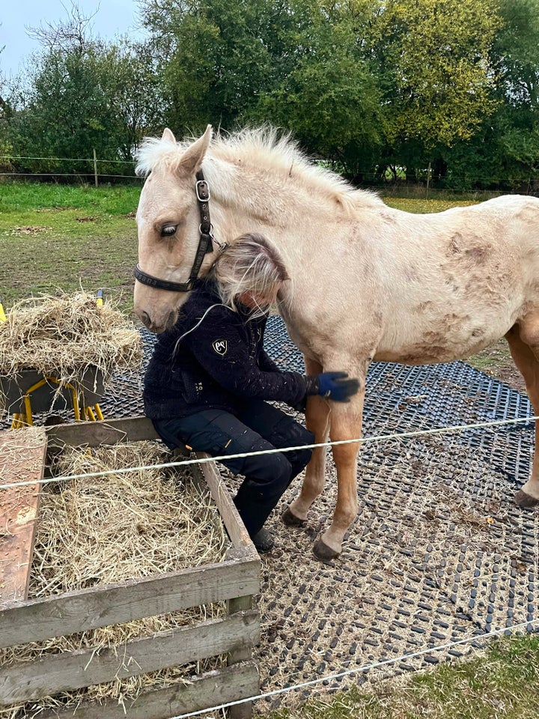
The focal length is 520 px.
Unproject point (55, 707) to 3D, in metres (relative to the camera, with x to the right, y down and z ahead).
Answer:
(-0.75, 1.22, 1.82)

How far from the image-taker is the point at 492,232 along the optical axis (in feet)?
9.85

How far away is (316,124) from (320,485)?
19381 millimetres

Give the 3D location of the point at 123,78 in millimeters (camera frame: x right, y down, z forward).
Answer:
(-5370, -10366, 19094)

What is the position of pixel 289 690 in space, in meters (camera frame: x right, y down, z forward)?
(0.09, 1.46, 2.29)

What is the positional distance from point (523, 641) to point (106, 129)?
1987cm

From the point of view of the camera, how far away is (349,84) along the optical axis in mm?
19594

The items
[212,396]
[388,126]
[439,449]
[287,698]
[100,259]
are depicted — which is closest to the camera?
[287,698]

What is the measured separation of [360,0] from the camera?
2220 cm

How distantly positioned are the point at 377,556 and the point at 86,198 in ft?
48.5

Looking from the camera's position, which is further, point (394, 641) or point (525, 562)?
point (525, 562)

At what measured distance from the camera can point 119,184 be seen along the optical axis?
1755cm

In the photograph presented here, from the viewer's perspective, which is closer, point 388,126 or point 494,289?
point 494,289

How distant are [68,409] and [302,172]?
2439 millimetres

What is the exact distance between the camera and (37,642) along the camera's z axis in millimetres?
1848

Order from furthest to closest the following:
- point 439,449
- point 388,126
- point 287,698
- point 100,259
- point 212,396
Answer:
point 388,126 > point 100,259 > point 439,449 > point 212,396 > point 287,698

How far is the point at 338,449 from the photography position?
2840 mm

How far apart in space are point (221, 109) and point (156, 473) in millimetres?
20435

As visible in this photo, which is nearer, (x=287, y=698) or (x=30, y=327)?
(x=287, y=698)

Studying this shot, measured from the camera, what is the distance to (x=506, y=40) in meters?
22.2

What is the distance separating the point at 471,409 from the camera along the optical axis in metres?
4.81

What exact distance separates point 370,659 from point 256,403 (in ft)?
4.48

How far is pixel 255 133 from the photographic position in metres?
2.72
